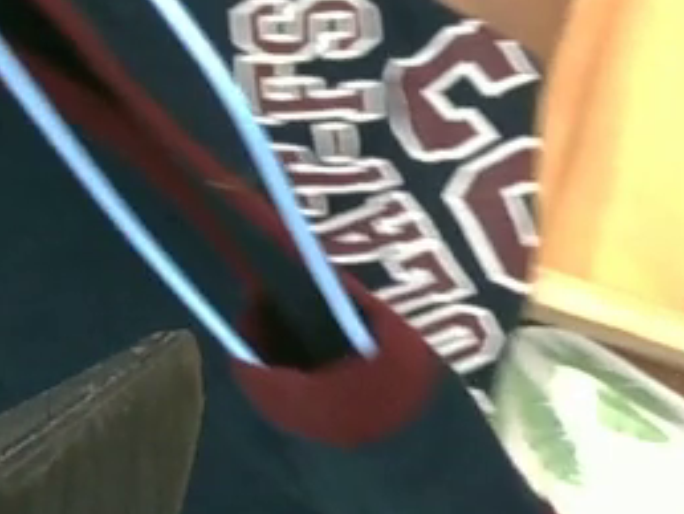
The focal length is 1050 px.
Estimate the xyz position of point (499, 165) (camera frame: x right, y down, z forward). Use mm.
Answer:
(63, -36, 409)

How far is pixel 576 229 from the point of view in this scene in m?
0.464

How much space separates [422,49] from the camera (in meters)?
0.433

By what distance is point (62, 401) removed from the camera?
0.117 meters

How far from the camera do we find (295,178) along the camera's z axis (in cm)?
39.6

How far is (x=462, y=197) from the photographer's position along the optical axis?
0.404 metres

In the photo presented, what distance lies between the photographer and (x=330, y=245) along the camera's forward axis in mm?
390

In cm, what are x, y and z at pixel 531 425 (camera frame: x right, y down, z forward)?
(8.3, 7.3, 45.1)

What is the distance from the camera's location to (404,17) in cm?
43.5

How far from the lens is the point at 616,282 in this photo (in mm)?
458

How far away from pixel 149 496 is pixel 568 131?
32.9cm

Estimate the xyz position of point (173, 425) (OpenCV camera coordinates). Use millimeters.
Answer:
(-22, 22, 143)

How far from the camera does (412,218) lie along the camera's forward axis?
0.398 meters

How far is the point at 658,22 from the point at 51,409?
0.426 metres
